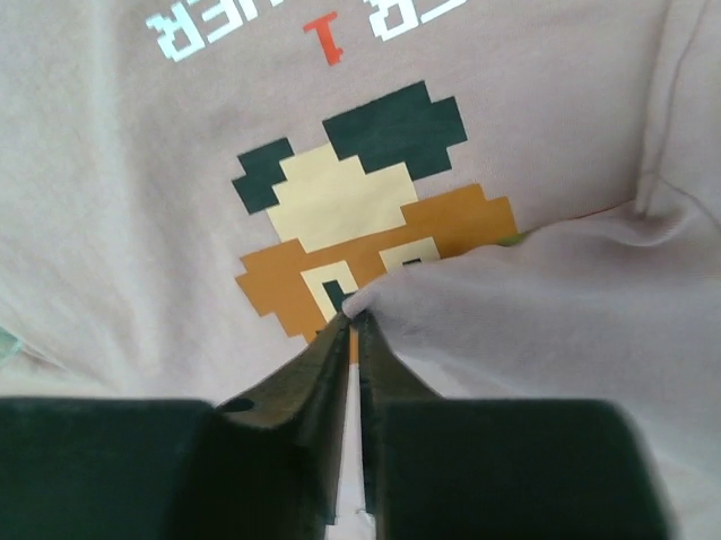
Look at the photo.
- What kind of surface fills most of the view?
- Pale, wrinkled fabric
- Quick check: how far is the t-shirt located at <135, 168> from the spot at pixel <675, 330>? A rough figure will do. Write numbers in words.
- Nineteen centimetres
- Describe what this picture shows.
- A dark gripper pinches a fold of a pale garment printed with a blocky, pixel-style character in brown, cream and dark green, with some lettering nearby.
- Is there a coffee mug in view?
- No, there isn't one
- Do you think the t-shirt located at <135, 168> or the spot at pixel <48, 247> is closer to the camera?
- The t-shirt located at <135, 168>
